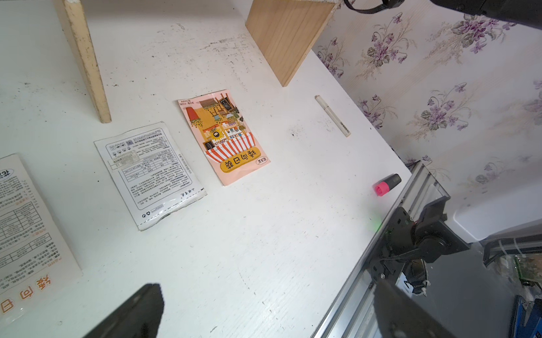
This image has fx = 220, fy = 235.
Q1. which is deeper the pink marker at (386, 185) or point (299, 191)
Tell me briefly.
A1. The pink marker at (386, 185) is the farther one.

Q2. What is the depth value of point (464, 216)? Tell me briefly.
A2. Somewhere near 13.9 in.

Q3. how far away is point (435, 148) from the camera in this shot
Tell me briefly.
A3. Estimated at 26.1 in.

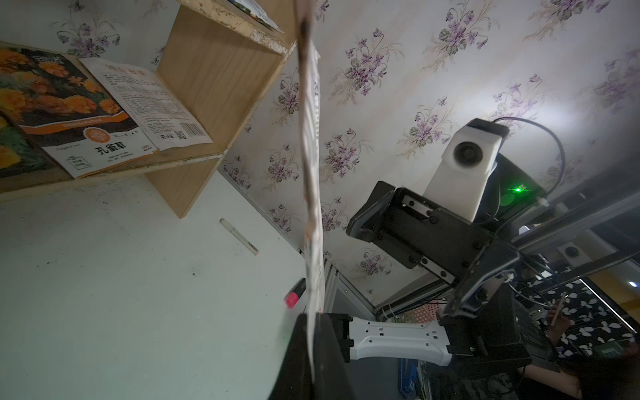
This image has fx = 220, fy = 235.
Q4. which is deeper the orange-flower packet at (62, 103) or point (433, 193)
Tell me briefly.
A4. The orange-flower packet at (62, 103) is the farther one.

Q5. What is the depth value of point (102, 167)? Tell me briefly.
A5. Somewhere near 10.3 in.

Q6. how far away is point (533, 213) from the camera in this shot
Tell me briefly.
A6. Estimated at 10.2 in.

